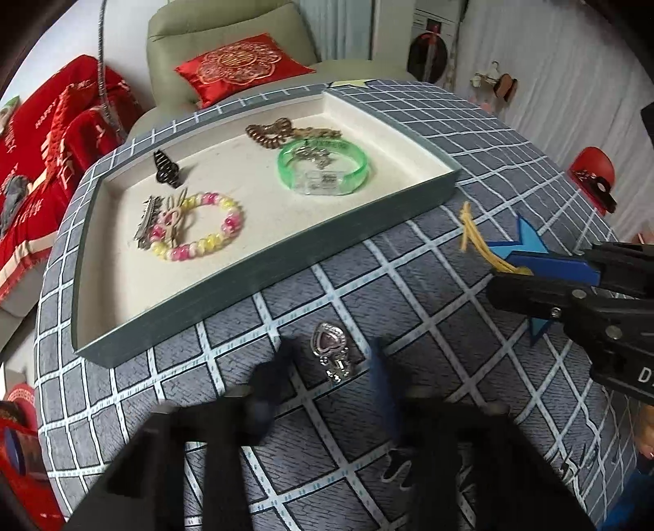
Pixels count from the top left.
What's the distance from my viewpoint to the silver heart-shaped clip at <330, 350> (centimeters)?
13.0 centimeters
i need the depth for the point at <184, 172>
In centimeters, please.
21.0 centimeters
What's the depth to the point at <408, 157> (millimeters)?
205 millimeters
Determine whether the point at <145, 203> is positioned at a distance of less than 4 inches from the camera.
No
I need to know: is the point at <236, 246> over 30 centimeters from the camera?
No
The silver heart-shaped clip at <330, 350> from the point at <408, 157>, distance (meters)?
0.183 meters
